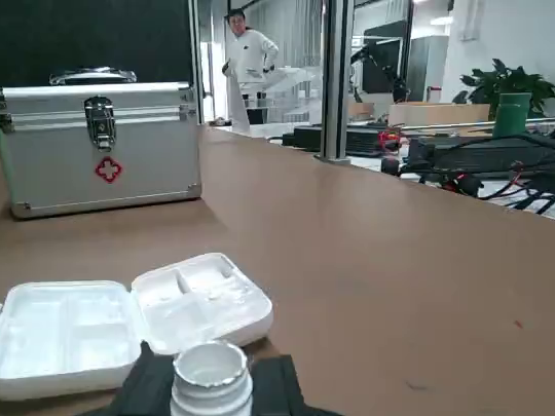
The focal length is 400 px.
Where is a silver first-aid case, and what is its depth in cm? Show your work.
Position in the image: (95, 144)
Endpoints: (0, 154), (197, 141)
Span in pixels = √((197 − 0)² + (154 − 141)²) = 197 px
Real span ≈ 24.1 cm
Depth = focal length × real span ÷ span in pixels = 400 × 24.1 ÷ 197 = 48.9 cm
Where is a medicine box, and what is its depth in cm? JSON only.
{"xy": [125, 324], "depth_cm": 24.6}
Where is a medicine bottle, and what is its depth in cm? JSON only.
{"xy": [209, 412], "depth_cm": 11.9}
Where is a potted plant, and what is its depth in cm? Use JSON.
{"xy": [510, 98], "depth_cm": 82.7}
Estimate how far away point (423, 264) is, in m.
0.343
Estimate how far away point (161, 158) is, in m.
0.532
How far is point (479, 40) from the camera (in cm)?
395.4
